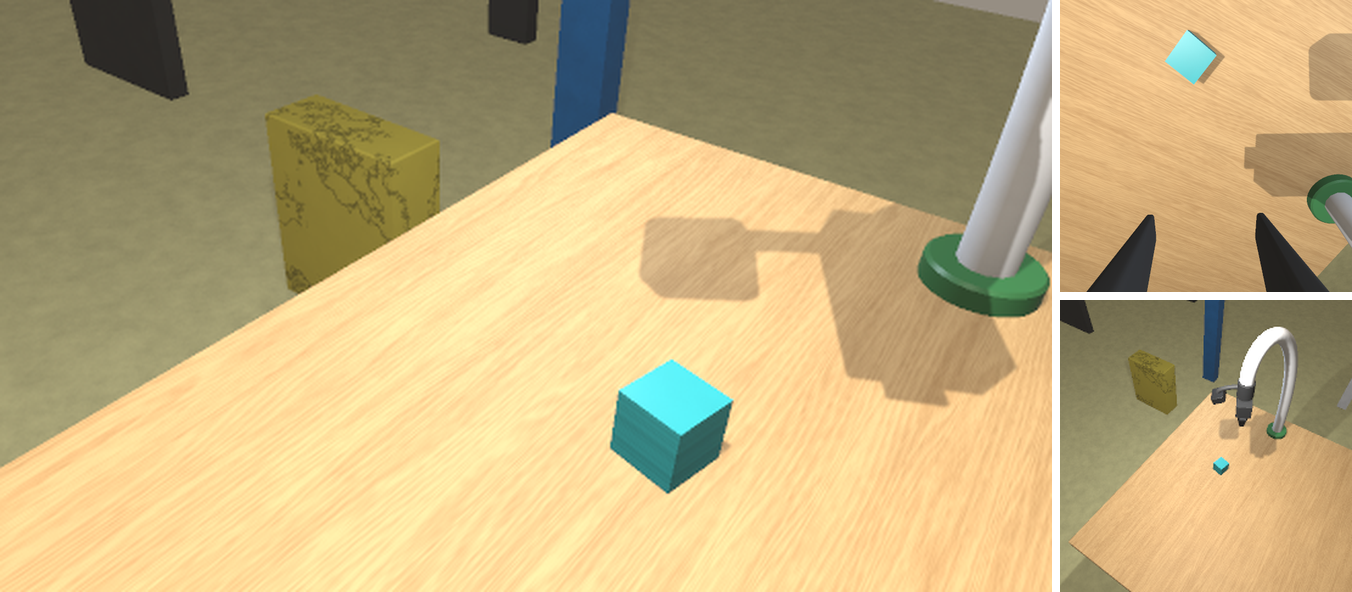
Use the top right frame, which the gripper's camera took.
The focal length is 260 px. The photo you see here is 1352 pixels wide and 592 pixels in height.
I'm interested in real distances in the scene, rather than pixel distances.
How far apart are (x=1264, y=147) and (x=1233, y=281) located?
1.004 feet

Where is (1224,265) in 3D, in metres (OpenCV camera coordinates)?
(0.038, 0.240, 0.514)

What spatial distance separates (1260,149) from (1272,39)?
0.162 metres

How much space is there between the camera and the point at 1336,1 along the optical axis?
12.79 inches

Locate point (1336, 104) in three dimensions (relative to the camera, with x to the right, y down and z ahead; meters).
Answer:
(0.194, -0.062, 0.380)

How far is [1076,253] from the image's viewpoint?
0.498 m

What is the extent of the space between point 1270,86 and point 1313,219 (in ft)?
0.861

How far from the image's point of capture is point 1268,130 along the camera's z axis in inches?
15.59

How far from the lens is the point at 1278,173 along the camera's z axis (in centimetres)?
42.7

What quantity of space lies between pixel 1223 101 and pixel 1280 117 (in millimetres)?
89

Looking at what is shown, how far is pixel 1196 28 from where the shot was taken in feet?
1.102

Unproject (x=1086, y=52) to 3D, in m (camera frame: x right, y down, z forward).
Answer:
(-0.163, -0.128, 0.347)

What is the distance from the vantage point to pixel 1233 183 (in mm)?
435

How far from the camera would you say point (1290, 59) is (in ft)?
1.158

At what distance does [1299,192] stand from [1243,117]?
171mm

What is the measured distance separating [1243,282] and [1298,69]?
0.431 m

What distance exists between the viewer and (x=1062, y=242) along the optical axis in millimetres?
486

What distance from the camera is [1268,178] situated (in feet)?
1.414
